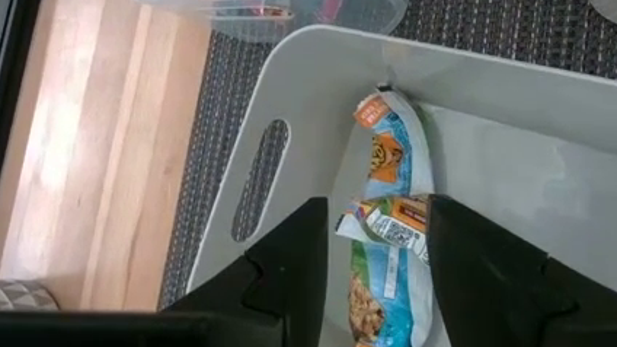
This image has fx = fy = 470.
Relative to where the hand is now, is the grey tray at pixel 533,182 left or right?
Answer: Right, as far as I can tell.
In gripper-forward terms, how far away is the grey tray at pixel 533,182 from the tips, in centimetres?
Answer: Looks like 9.9 cm.
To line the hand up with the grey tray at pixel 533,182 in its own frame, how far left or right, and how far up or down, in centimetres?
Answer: It's 8.8 cm to the right and 4.0 cm down.
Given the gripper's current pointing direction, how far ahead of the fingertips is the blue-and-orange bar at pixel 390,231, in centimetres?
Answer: 7.2 cm from the fingertips.
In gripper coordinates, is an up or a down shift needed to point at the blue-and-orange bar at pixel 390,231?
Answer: Move the gripper down.
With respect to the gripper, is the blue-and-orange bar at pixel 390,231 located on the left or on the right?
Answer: The answer is right.
